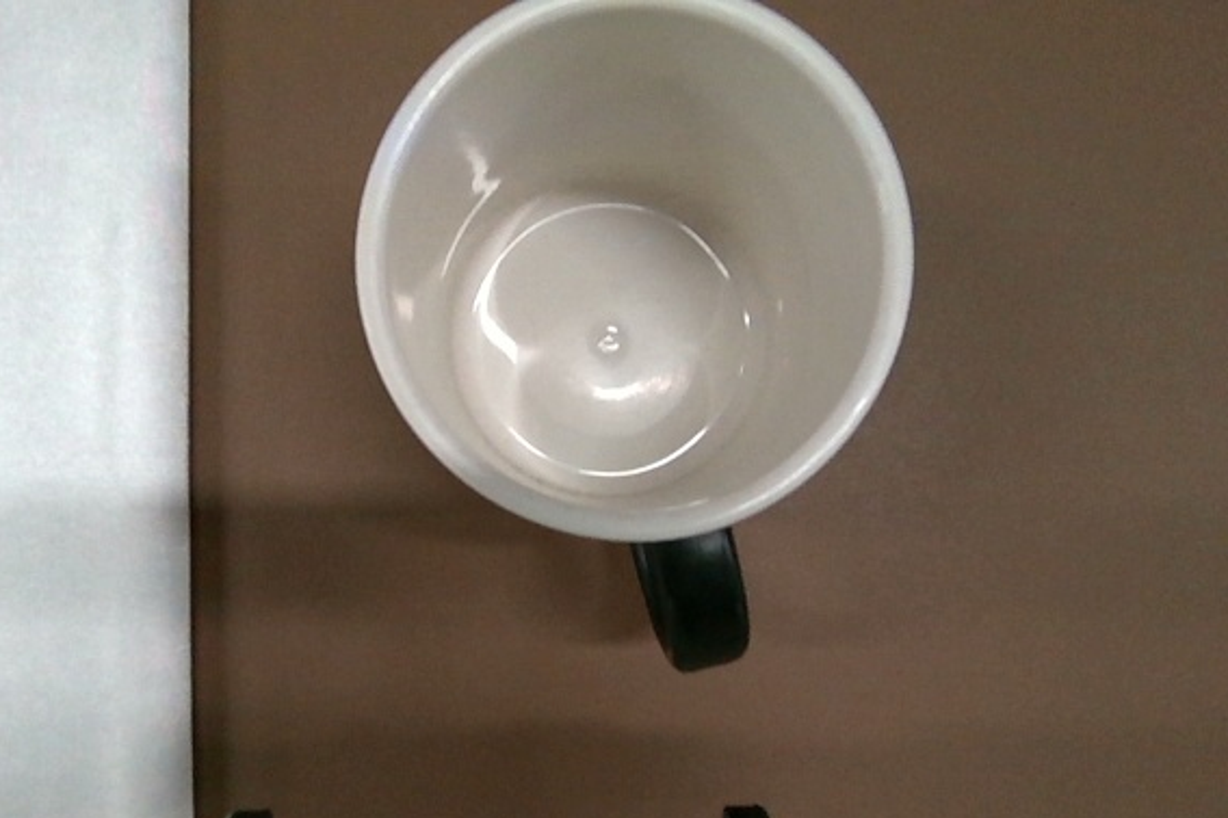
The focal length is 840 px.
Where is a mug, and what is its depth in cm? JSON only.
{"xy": [633, 258], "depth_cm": 22.3}
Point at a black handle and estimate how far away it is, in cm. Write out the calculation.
Pixel: (691, 574)
Edge pixels: (651, 610), (744, 587)
Size in the image = √((744 - 651)² + (610 - 587)²) = 96 px
Actual size ≈ 2.0 cm
Distance from the camera = focal length · actual size / size in the image = 840 · 2.0 / 96 = 17.5 cm
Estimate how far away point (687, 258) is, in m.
0.22
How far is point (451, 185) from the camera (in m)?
0.17
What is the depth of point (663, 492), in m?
0.18
